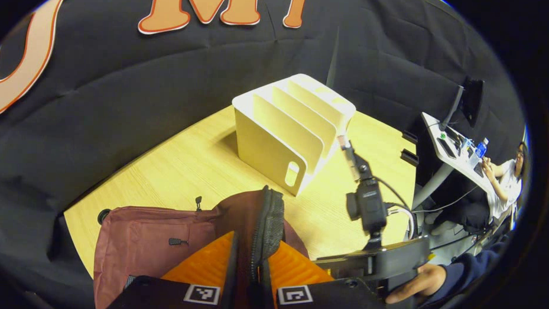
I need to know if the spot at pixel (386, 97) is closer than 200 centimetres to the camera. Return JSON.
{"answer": true}

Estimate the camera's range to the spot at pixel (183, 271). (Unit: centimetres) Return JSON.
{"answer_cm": 7.3}

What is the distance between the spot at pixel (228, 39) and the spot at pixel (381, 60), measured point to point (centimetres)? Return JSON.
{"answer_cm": 88.6}

